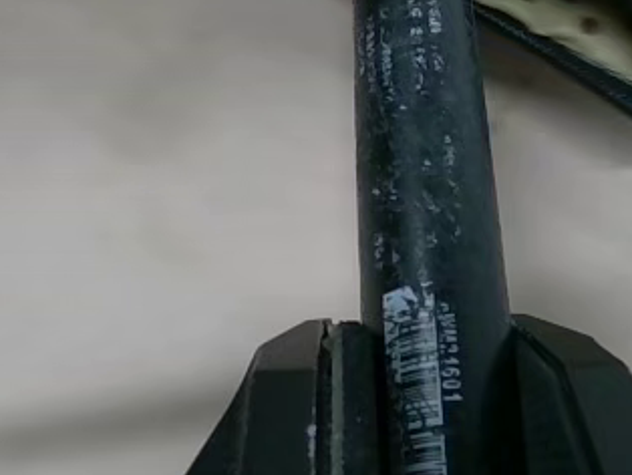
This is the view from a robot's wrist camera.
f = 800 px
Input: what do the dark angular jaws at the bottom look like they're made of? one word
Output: plastic
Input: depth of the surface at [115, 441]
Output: 13.3cm.
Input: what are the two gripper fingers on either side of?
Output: the end with the barcode
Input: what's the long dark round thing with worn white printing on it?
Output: a black tube or rod
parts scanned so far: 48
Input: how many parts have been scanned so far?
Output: 48 parts have been scanned so far.
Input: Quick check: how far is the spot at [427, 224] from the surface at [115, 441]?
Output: 7.2cm.
